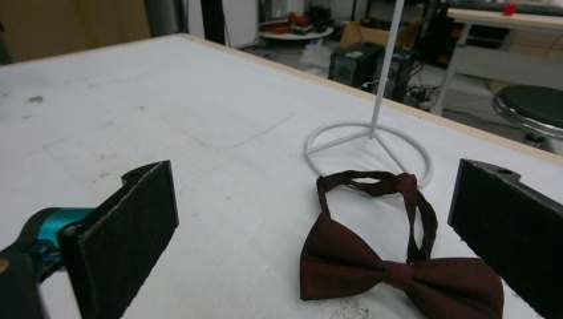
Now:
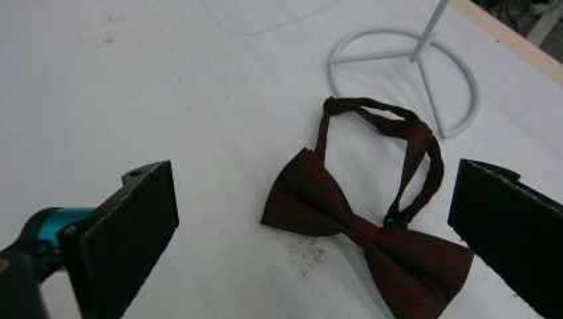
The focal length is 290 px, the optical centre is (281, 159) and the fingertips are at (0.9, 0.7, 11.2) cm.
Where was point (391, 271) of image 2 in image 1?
[439, 301]
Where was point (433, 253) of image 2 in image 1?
[465, 271]
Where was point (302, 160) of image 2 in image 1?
[321, 224]
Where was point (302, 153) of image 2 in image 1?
[319, 219]
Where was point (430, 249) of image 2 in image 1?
[460, 268]
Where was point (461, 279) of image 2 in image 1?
[499, 288]
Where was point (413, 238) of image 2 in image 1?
[442, 263]
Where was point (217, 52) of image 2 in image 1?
[208, 165]
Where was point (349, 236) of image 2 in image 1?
[388, 283]
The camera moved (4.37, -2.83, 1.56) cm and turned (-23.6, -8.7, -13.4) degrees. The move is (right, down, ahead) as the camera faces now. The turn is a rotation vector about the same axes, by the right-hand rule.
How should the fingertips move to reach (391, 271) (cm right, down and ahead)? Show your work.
Same point in image 1: (439, 301)
Lens distortion: small
Without the rotation = (439, 301) rotated by (23.6, 8.7, 13.4) degrees = (452, 213)
Parallax in x = 452 − 391 = 61 px
Pixels from centre = 452 − 281 = 171 px
Depth = (focal length × move right − pixels from centre × move ahead) ÷ parallax = (290 × 4.37 − 171 × 1.56) ÷ 61 = (1267.3 − 266.76) ÷ 61 = 1000.54 ÷ 61 = 16.4 cm
Right of the camera = (x − centre x) × depth ÷ focal length = (391 − 281) × 16.4 ÷ 290 = 6.2 cm
Down from the camera = (y − centre y) × depth ÷ focal length = (271 − 159) × 16.4 ÷ 290 = 6.3 cm
From the fingertips = (right, down, depth) − fingertips = (6.2, 6.3, 16.4) − (0.9, 0.7, 11.2) = (5.3, 5.6, 5.2) cm
Between the fingers? no
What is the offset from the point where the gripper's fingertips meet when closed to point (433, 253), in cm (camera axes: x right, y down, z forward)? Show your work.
Same point in image 1: (465, 271)
Lens distortion: small
Without the rotation = (465, 271) rotated by (23.6, 8.7, 13.4) degrees = (492, 196)
Parallax in x = 492 − 433 = 59 px
Pixels from centre = 492 − 281 = 211 px
Depth = (focal length × move right − pixels from centre × move ahead) ÷ parallax = (290 × 4.37 − 211 × 1.56) ÷ 59 = (1267.3 − 329.16) ÷ 59 = 938.14 ÷ 59 = 15.9 cm
Right of the camera = (x − centre x) × depth ÷ focal length = (433 − 281) × 15.9 ÷ 290 = 8.3 cm
Down from the camera = (y − centre y) × depth ÷ focal length = (253 − 159) × 15.9 ÷ 290 = 5.2 cm
From the fingertips = (right, down, depth) − fingertips = (8.3, 5.2, 15.9) − (0.9, 0.7, 11.2) = (7.4, 4.5, 4.7) cm
Between the fingers? no
